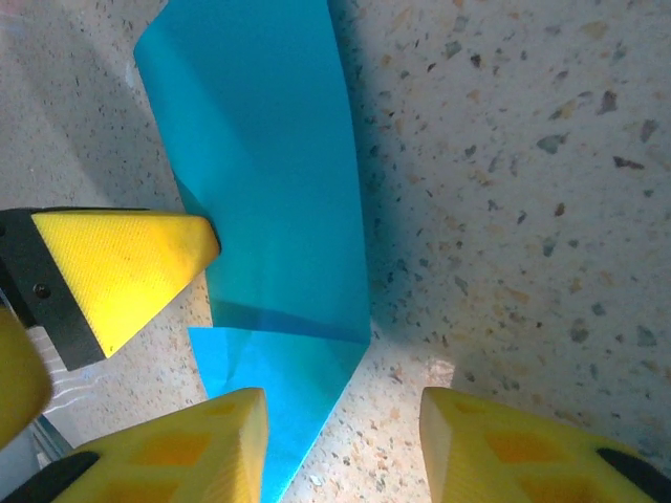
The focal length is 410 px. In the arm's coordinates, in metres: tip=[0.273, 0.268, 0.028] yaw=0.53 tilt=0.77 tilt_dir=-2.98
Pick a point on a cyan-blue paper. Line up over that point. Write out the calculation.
Cyan-blue paper: pixel (243, 79)
Where the gripper would land: (391, 377)
Gap right in the picture ≈ -0.048 m
Gap up in the picture ≈ 0.079 m
Picture right, in the arm's axes = (cos(yaw), sin(yaw)) = (cos(0.53), sin(0.53)) = (0.863, 0.506)
Picture up, in the arm's axes = (-sin(yaw), cos(yaw)) = (-0.506, 0.863)
Move = gap right × picture right + gap up × picture up = -0.048 × (0.863, 0.506) + 0.079 × (-0.506, 0.863) = (-0.081, 0.044) m
Goal = tip + move = (0.273, 0.268) + (-0.081, 0.044) = (0.192, 0.312) m
Distance to move = √((-0.081)² + 0.044²) = 0.092 m
Lined up before moving (within 0.02 m)? 0.092 ≥ 0.02, so no
